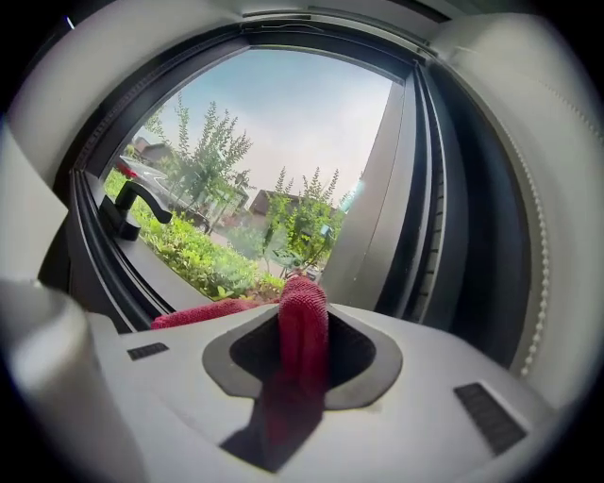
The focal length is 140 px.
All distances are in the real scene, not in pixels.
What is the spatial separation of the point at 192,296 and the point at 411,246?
20.4 centimetres

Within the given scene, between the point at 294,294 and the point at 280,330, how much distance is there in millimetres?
25

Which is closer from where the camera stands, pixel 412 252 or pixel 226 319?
pixel 226 319

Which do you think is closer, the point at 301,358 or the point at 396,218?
the point at 301,358

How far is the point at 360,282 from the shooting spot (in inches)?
5.11

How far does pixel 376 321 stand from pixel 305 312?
4.1 cm

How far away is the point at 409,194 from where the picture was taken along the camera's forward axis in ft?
0.362

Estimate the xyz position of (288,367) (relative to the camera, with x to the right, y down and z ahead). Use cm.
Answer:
(-1.0, 8.3, 7.3)

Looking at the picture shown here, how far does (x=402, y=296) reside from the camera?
82 millimetres

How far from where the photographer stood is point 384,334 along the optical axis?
5.6 cm

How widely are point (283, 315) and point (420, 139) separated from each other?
9.08 inches

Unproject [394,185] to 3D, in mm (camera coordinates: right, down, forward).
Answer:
(108, -63, 150)

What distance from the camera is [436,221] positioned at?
0.265ft

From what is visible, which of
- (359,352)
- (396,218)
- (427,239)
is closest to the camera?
(359,352)

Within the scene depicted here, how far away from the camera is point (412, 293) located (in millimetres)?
76

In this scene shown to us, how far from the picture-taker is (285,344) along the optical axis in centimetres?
7.6

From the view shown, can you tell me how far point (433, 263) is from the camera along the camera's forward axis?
0.071 m
